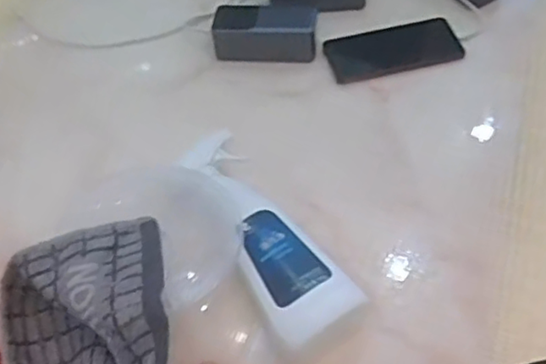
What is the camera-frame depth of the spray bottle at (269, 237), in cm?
63.2
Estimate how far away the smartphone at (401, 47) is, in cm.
81.2
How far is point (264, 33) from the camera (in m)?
0.797
